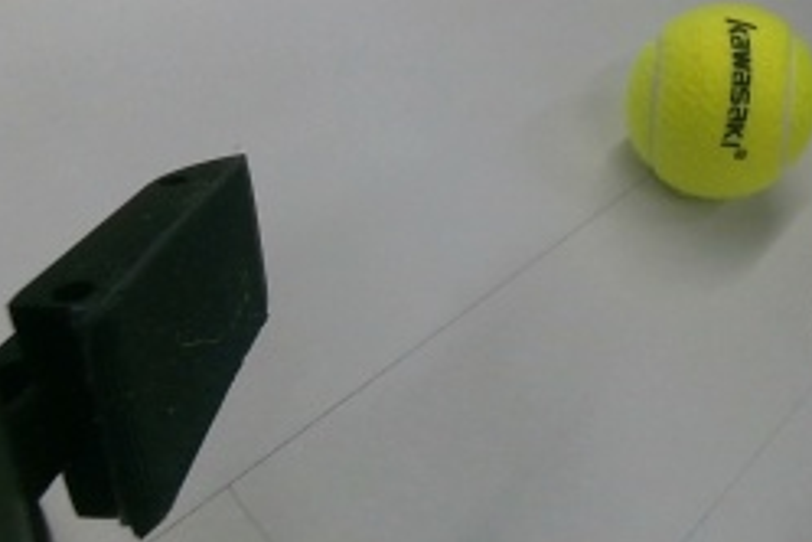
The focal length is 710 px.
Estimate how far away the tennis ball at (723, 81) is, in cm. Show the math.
Real size ≈ 6.3 cm
Endpoints: (723, 4), (723, 197)
Apparent size = 197 - 4 = 193 px
Distance from the camera = focal length * real size / apparent size = 710 * 6.3 / 193 = 23.2 cm
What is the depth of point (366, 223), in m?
0.238
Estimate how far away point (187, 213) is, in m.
0.081
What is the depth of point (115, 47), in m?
0.274
